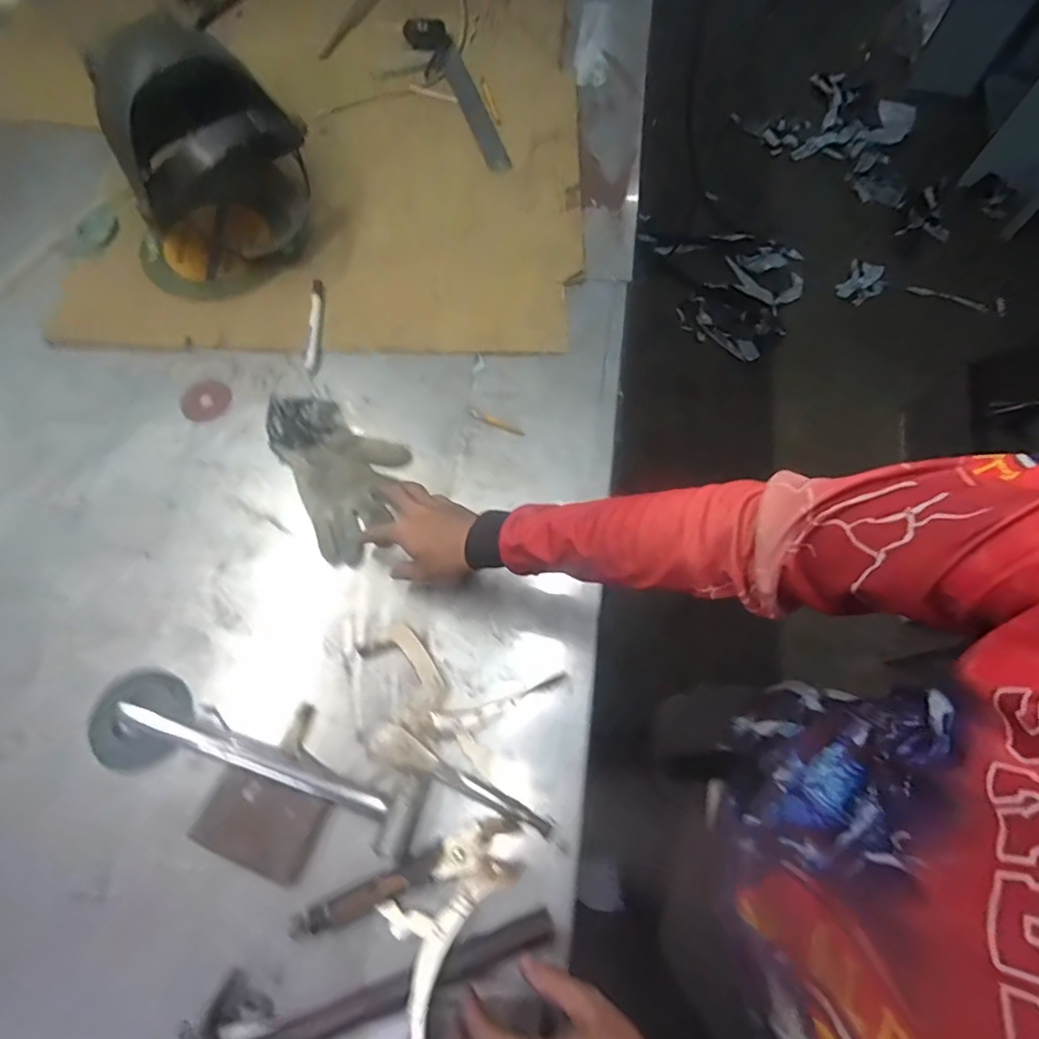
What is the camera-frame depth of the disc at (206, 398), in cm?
72.8
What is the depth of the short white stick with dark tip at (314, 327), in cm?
76.5
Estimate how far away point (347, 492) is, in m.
0.651
